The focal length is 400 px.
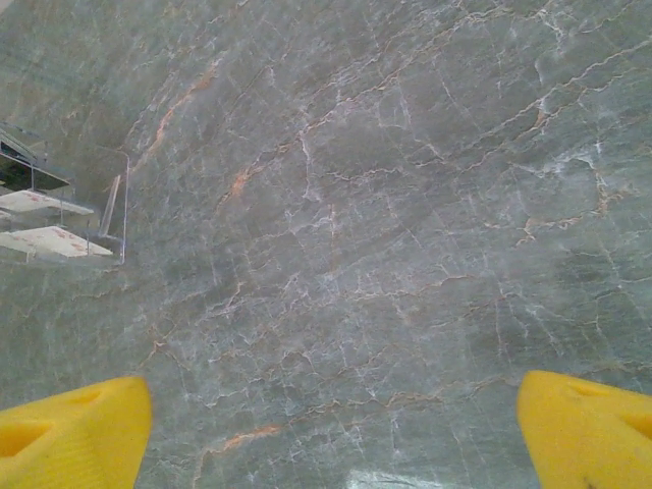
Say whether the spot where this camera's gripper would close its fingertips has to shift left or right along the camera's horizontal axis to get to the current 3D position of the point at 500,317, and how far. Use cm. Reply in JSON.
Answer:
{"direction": "right", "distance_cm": 8.1}

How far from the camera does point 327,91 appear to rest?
0.829ft

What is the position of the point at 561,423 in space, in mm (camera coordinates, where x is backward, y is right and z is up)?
(-77, 45, -36)

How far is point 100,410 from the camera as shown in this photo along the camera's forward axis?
7.6 centimetres

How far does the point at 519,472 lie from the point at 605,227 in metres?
0.116

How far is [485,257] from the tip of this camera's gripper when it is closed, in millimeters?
129

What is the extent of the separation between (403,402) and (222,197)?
189 millimetres

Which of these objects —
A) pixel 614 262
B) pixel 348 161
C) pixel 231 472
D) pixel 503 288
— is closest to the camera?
pixel 614 262

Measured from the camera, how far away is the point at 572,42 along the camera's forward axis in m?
0.181

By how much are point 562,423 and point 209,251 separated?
26.3 cm

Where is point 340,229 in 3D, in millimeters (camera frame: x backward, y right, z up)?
(-240, 6, 7)

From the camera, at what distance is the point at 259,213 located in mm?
276

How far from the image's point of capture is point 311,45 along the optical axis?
0.860 feet

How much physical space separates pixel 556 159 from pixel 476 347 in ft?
0.315

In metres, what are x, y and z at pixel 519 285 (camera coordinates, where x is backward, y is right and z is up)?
(-0.185, 0.088, -0.021)

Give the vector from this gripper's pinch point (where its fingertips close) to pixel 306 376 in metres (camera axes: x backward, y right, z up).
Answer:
(-0.152, -0.015, -0.048)

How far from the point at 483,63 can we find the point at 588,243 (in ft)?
0.336

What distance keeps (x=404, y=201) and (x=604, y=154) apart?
93 millimetres

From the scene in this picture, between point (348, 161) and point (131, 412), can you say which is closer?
point (131, 412)

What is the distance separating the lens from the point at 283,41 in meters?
0.276

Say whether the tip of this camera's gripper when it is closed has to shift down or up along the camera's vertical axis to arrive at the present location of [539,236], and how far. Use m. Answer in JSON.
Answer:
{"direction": "up", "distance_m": 0.037}

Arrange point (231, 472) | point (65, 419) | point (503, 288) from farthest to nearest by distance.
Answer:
point (231, 472) → point (503, 288) → point (65, 419)

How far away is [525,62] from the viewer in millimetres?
191

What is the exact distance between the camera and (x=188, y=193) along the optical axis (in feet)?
1.041

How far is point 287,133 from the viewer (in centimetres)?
26.7

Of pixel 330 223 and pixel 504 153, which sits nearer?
pixel 504 153
